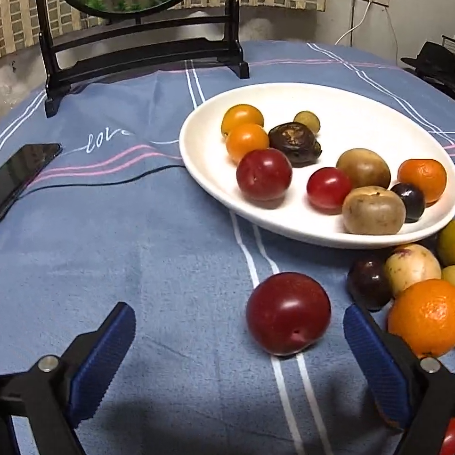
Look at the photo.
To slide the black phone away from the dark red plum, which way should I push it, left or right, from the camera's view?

Left.

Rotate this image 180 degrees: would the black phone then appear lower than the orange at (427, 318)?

Yes.

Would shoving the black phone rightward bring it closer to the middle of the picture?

Yes.

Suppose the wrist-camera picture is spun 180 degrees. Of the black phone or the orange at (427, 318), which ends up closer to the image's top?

The orange.

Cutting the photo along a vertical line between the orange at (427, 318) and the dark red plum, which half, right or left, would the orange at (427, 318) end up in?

Right.

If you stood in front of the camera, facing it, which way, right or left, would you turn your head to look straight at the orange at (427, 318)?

Left.

